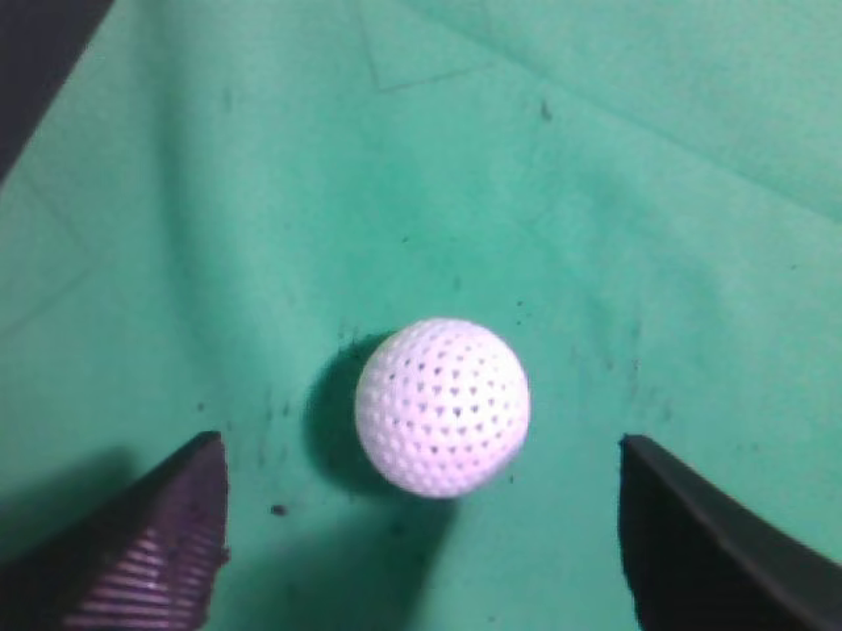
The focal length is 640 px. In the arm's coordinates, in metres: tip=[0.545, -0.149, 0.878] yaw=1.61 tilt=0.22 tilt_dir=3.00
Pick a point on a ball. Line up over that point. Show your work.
Ball: pixel (442, 388)
Where the gripper would land: (412, 391)
Offset right in the picture ≈ 0.007 m
Offset up in the picture ≈ 0.001 m
Picture right, in the arm's axes = (cos(yaw), sin(yaw)) = (cos(1.61), sin(1.61)) = (-0.039, 0.999)
Picture up, in the arm's axes = (-sin(yaw), cos(yaw)) = (-0.999, -0.039)
Move = offset right × picture right + offset up × picture up = 0.007 × (-0.039, 0.999) + 0.001 × (-0.999, -0.039) = (-0.001, 0.007) m
New position = tip + move = (0.545, -0.149) + (-0.001, 0.007) = (0.544, -0.142) m
Distance to move = √((-0.001)² + 0.007²) = 0.007 m
Lined up already (within 0.02 m)? 0.007 < 0.02, so yes
